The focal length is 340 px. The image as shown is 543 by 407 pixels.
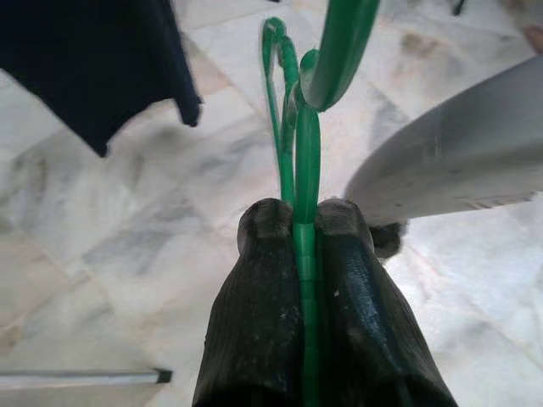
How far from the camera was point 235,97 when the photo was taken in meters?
0.915

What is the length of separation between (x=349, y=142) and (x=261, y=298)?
2.824ft

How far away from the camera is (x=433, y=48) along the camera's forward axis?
991mm

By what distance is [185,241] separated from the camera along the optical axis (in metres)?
0.787

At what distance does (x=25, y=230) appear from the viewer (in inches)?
31.47

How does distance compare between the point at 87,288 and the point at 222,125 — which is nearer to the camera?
the point at 87,288

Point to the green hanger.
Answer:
(307, 144)

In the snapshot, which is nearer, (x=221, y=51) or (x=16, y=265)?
(x=16, y=265)

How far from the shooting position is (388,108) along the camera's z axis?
915mm

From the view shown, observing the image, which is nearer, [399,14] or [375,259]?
[375,259]

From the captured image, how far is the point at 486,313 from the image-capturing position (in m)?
0.736

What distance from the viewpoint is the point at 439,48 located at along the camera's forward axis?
3.255 ft

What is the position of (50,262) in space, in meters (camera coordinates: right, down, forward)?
(-0.519, 0.132, 0.780)

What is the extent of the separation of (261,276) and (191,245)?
74.9cm

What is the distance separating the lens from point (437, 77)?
95.5 cm

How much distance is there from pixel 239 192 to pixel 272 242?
0.761 m

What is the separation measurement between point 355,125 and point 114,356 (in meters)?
0.783

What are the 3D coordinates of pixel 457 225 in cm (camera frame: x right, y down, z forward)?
(43.5, 4.7, 80.7)
